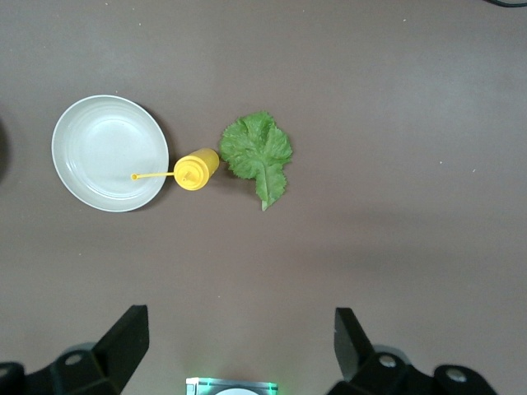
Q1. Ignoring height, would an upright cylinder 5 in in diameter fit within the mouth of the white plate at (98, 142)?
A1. yes

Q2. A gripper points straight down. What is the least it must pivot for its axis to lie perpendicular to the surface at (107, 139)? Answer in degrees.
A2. 2 deg

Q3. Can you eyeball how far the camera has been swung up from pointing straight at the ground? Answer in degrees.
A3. 13 deg

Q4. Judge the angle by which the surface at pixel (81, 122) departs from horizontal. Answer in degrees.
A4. 22 deg

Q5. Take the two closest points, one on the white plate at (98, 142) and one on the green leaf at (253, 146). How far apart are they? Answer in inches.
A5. 3 in

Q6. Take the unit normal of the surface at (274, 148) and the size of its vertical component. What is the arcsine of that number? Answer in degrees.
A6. 82 deg

